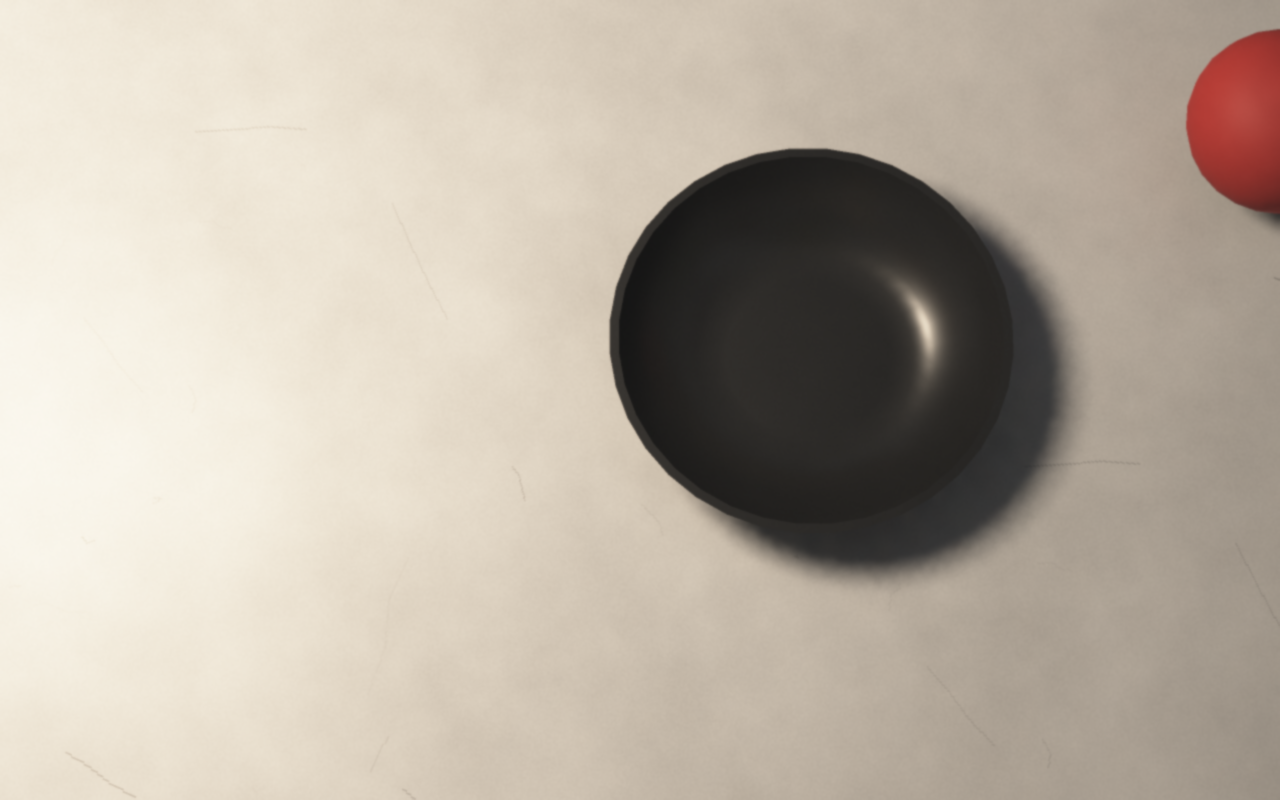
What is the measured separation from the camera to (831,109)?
958 mm

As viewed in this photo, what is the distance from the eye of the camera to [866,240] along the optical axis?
0.936 m

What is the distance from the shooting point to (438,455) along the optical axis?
3.030 ft

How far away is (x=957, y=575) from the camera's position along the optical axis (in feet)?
2.994

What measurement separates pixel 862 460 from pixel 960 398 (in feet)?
0.123

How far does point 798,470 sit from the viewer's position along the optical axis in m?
0.917

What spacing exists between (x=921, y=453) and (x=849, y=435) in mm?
25

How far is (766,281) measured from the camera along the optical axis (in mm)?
936

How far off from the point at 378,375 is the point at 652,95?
0.134 metres

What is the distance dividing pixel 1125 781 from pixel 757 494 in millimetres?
147

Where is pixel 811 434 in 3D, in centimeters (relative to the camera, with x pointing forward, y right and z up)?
(92.2, 5.6, -1.1)

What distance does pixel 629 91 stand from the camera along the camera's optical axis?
960mm

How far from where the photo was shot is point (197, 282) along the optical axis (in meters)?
0.940

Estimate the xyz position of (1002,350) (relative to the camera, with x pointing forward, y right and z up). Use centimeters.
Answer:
(90.7, 11.6, 1.6)
